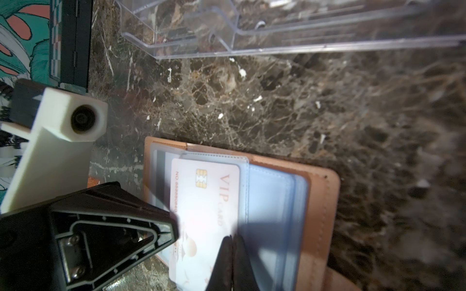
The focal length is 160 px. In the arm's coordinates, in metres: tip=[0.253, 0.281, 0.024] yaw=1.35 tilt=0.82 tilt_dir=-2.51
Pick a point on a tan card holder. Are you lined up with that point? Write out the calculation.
Tan card holder: pixel (318, 278)
Spot straight below the gripper: (241, 236)
Error right in the picture ≈ 0.045 m
Error up in the picture ≈ -0.005 m
Picture right, in the arm's axes = (cos(yaw), sin(yaw)) = (cos(1.35), sin(1.35)) = (0.219, 0.976)
Picture up, in the arm's axes = (-sin(yaw), cos(yaw)) = (-0.976, 0.219)
Move = error right * picture right + error up * picture up = 0.045 * (0.219, 0.976) + (-0.005) * (-0.976, 0.219) = (0.015, 0.043) m
New position = tip + move = (0.253, 0.281) + (0.015, 0.043) = (0.268, 0.324) m
Distance to move = sqrt(0.015^2 + 0.043^2) = 0.046 m
Lined up (within 0.02 m)? 0.046 >= 0.02, so no
